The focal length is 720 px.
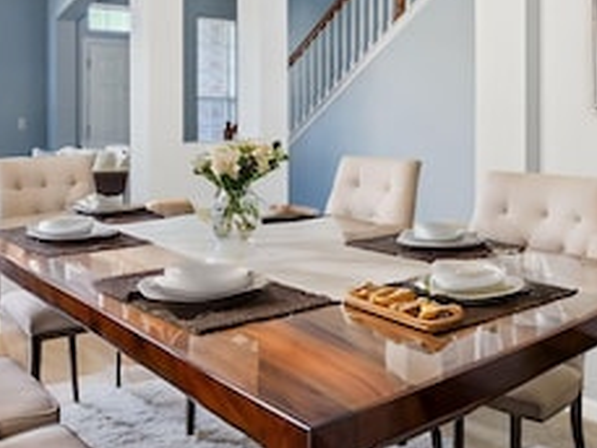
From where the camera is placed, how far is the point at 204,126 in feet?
26.6

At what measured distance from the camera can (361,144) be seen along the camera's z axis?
5525 mm

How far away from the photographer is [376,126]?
536cm

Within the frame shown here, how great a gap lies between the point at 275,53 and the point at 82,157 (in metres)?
1.87

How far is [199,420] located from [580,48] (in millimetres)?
2099

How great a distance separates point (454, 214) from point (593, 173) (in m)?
1.77

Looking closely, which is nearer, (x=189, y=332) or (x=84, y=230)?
(x=189, y=332)

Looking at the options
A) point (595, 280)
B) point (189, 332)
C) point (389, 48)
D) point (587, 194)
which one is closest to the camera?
point (189, 332)

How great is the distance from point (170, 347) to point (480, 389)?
0.53 m

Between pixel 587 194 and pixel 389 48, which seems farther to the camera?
pixel 389 48

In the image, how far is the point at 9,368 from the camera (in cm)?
196

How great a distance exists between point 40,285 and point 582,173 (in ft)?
7.37

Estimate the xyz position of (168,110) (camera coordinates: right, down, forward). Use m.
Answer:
(-0.75, -0.65, 3.94)

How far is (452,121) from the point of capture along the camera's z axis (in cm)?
482

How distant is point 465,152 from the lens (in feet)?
15.7

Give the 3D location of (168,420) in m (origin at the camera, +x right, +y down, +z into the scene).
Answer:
(-0.51, 0.73, 2.81)

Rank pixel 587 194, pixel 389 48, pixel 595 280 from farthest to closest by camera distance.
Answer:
pixel 389 48 > pixel 587 194 > pixel 595 280

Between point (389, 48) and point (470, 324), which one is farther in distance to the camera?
point (389, 48)

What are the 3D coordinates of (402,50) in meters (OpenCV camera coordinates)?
(0.70, -1.23, 5.07)

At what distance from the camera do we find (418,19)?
4.92m

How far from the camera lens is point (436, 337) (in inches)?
56.9

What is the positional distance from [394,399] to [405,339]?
0.89 ft

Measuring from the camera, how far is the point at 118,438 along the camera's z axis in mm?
2664
